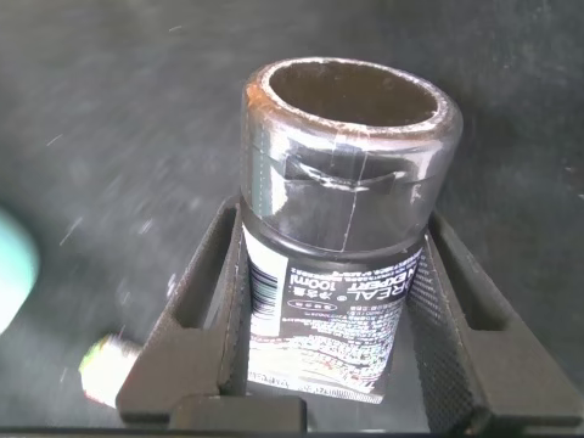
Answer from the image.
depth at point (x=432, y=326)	0.09 m
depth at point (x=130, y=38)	0.15 m
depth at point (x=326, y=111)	0.10 m
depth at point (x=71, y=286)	0.21 m
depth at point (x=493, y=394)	0.07 m
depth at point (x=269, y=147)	0.08 m
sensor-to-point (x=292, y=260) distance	0.09 m
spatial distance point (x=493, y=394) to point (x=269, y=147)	0.06 m
